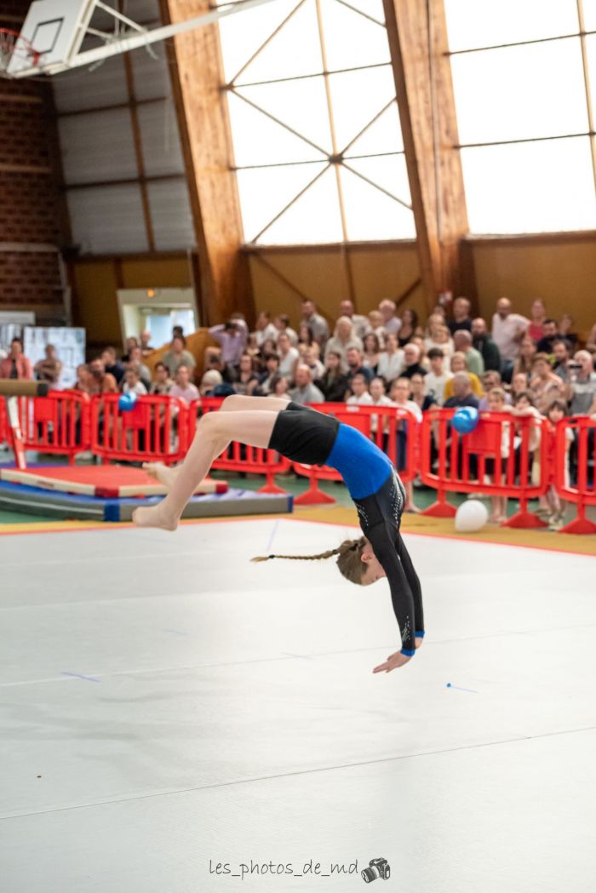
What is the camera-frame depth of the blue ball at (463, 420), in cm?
1082.8
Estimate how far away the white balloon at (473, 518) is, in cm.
1040.6
